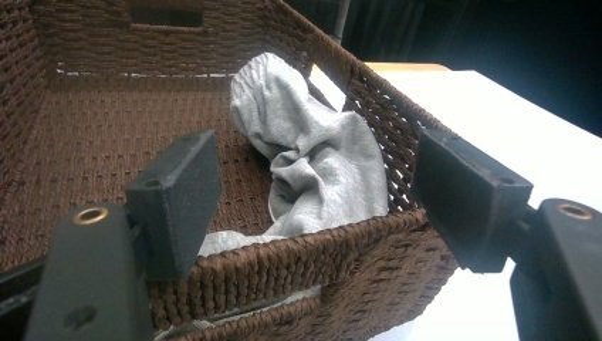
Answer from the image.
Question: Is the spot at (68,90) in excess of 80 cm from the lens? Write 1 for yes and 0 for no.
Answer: 0

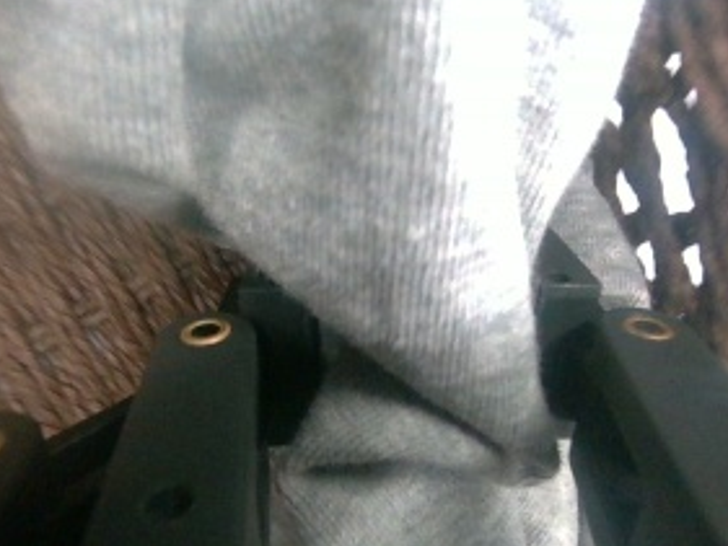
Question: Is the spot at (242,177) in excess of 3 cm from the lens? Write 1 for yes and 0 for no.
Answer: 1

